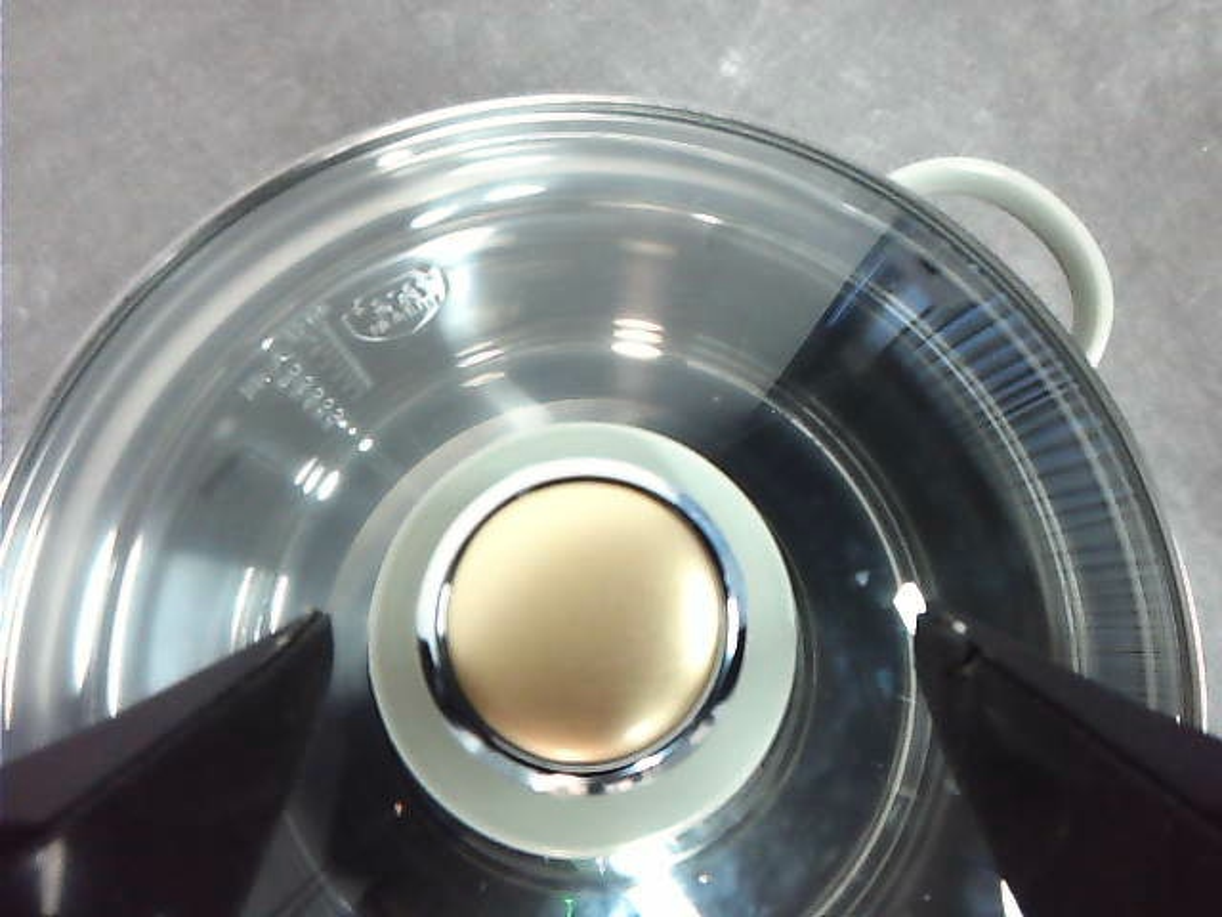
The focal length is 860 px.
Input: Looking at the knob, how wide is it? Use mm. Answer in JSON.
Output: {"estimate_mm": 40}
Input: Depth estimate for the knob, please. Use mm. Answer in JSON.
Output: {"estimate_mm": 124}
